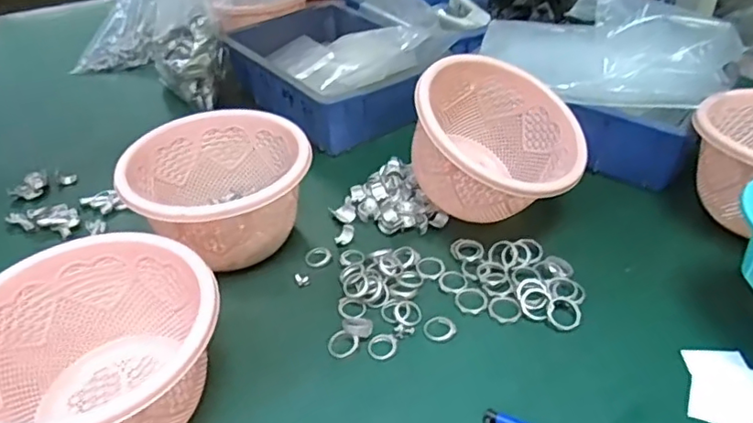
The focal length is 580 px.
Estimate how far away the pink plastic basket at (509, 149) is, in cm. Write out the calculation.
Opposite edges: (411, 143), (587, 143)
True span ≈ 15.4 cm
Span in pixels = 587 − 411 = 176 px
Distance = focal length × true span / span in pixels = 580 × 15.4 / 176 = 50.8 cm
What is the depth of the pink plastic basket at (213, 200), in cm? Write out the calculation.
Opposite edges: (113, 172), (308, 172)
True span ≈ 16.5 cm
Span in pixels = 308 − 113 = 195 px
Distance = focal length × true span / span in pixels = 580 × 16.5 / 195 = 49.1 cm
